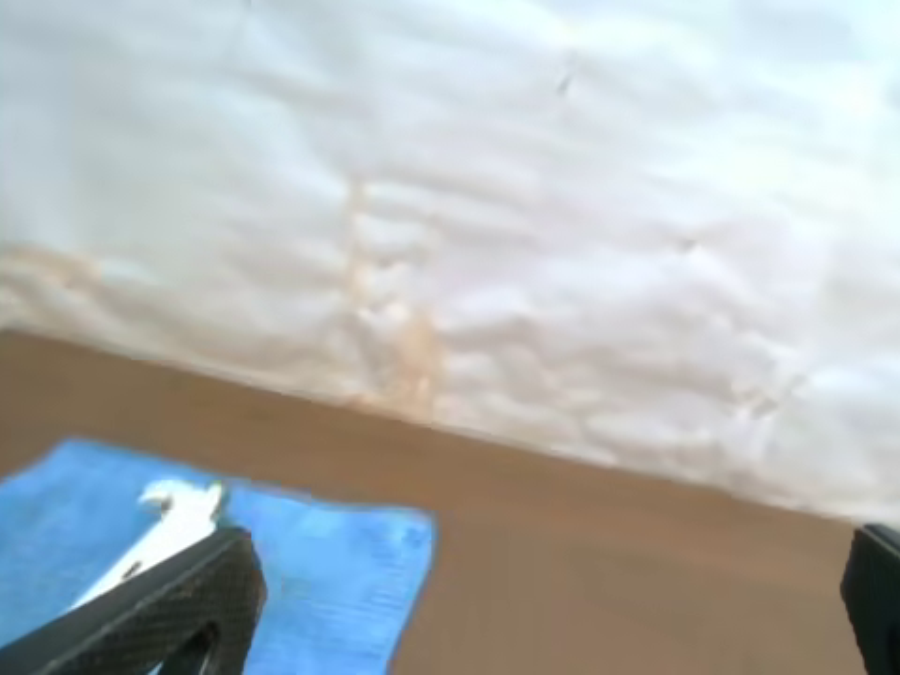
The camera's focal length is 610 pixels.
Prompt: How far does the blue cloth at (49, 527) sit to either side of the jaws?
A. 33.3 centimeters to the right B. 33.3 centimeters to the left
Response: B

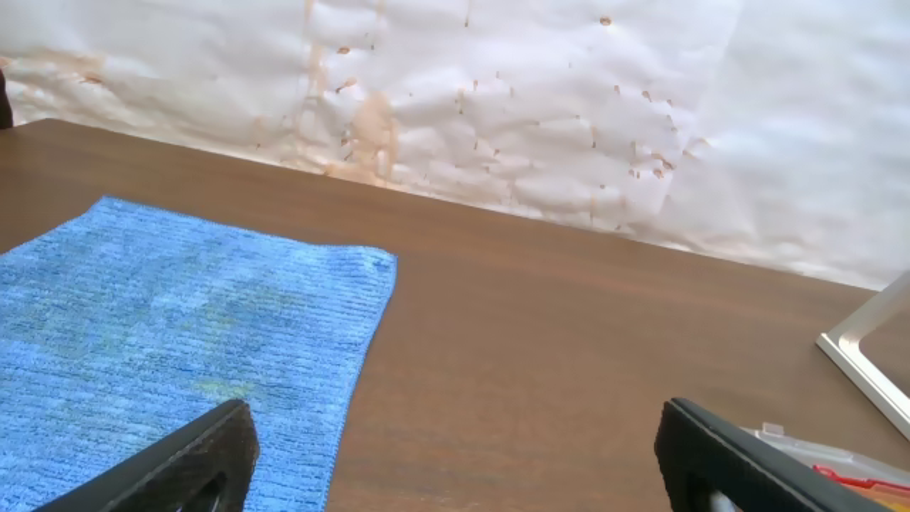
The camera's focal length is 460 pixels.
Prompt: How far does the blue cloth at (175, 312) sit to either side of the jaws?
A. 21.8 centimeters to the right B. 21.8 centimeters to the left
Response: B

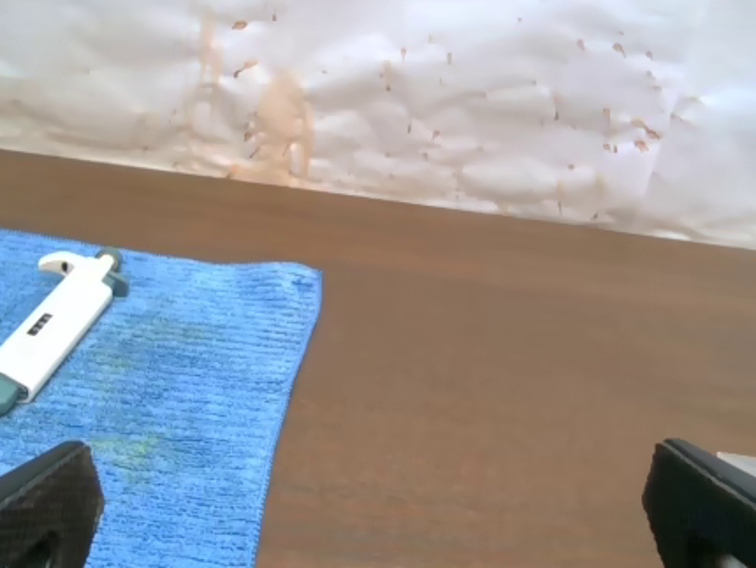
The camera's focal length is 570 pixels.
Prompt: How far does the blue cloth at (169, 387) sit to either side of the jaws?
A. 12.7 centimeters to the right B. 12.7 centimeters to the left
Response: B

